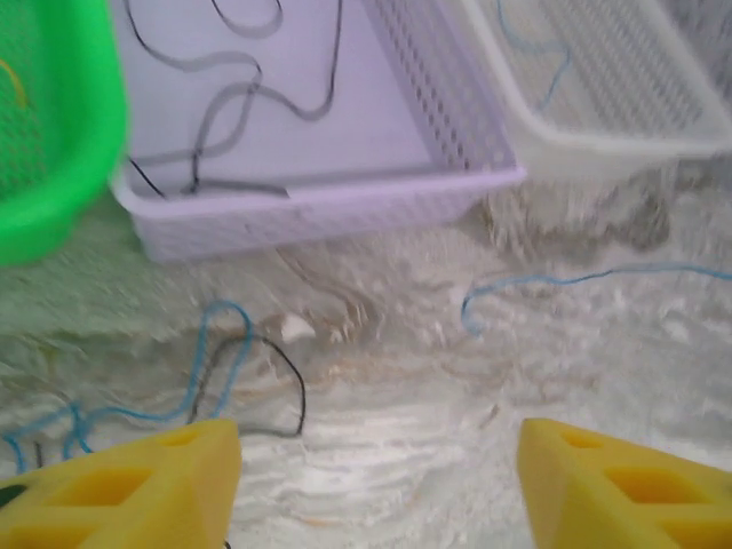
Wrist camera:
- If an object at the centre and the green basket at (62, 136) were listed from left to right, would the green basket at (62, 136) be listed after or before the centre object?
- before
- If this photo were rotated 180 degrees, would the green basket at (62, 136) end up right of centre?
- yes
